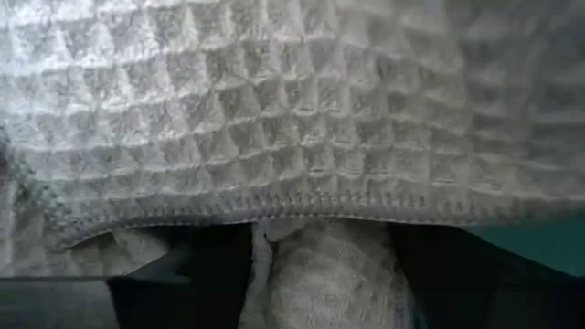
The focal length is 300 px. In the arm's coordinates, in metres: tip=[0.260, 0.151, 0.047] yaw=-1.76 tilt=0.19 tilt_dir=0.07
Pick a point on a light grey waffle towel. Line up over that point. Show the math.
Light grey waffle towel: pixel (206, 111)
Where the gripper would land: (322, 219)
Gap right in the picture ≈ -0.027 m
Gap up in the picture ≈ 0.039 m
Picture right, in the arm's axes = (cos(yaw), sin(yaw)) = (cos(-1.76), sin(-1.76)) = (-0.188, -0.982)
Picture up, in the arm's axes = (-sin(yaw), cos(yaw)) = (0.982, -0.188)
Move = gap right × picture right + gap up × picture up = -0.027 × (-0.188, -0.982) + 0.039 × (0.982, -0.188) = (0.043, 0.019) m
New position = tip + move = (0.260, 0.151) + (0.043, 0.019) = (0.303, 0.170) m
Length of the move = √(0.043² + 0.019²) = 0.047 m
Lined up to begin with (within 0.02 m)? 0.047 ≥ 0.02, so no
